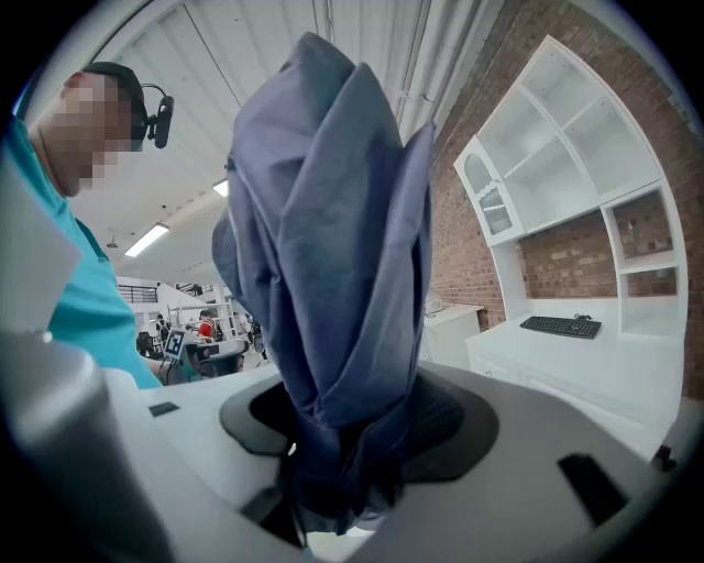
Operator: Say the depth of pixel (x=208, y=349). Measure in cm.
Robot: 25.5 centimetres
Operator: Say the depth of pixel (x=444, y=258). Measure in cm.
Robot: 200.2 centimetres
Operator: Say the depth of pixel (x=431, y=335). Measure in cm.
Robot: 156.4 centimetres
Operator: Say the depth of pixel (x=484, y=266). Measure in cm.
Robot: 133.0 centimetres
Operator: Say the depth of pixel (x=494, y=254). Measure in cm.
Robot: 88.4 centimetres
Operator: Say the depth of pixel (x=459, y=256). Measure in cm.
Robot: 168.4 centimetres
